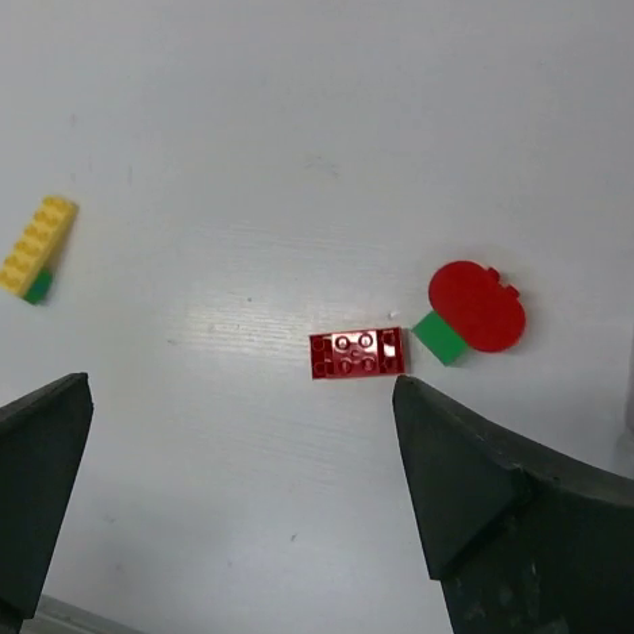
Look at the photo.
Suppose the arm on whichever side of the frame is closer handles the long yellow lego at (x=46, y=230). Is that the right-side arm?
no
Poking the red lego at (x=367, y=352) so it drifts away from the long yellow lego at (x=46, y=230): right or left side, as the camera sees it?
left
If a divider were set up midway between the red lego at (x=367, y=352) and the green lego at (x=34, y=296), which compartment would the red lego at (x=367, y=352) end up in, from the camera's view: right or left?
right
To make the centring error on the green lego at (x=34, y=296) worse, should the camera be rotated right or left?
right
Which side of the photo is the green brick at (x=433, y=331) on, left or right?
right
